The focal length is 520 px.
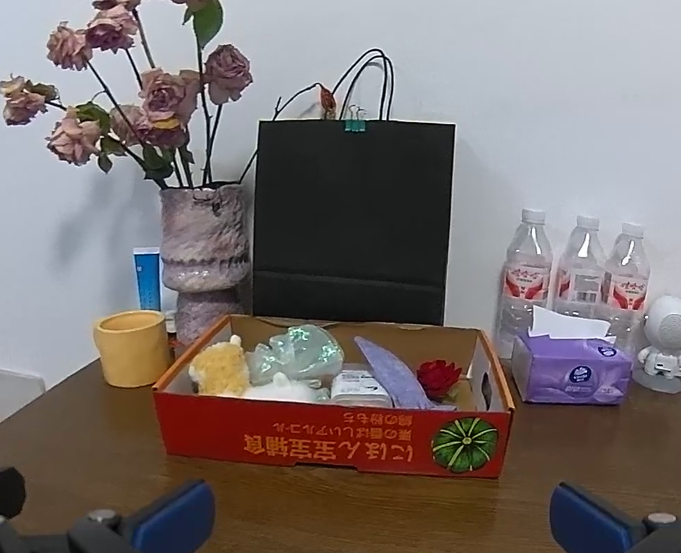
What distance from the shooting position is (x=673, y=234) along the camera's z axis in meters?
0.646

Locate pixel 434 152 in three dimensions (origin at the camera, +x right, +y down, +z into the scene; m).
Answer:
(0.109, -0.149, 0.597)

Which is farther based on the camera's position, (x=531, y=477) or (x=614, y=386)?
(x=614, y=386)

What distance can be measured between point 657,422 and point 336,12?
715 millimetres

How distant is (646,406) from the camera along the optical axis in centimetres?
56.8

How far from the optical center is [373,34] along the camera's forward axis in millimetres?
699

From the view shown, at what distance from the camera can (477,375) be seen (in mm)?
587

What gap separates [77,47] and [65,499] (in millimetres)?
551

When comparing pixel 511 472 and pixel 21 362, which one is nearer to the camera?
pixel 511 472

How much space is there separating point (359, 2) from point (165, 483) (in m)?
0.677

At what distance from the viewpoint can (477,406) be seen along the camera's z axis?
21.83 inches

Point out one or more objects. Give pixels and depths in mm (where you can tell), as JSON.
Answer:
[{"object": "purple strip", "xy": [391, 375], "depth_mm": 527}, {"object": "red rose", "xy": [439, 377], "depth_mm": 580}, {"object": "red cardboard box", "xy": [334, 441], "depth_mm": 436}, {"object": "yellow plush toy", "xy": [222, 370], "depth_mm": 478}, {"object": "crumpled green-clear wrapper", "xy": [298, 350]}, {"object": "purple tissue pack", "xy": [573, 371], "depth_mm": 563}]

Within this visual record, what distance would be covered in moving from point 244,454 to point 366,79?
536 mm

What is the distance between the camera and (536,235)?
664 mm

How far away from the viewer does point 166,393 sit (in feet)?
1.458

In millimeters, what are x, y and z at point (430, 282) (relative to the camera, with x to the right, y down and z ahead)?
(109, 6, 628)

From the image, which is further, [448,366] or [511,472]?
[448,366]

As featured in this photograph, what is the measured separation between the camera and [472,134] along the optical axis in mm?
696
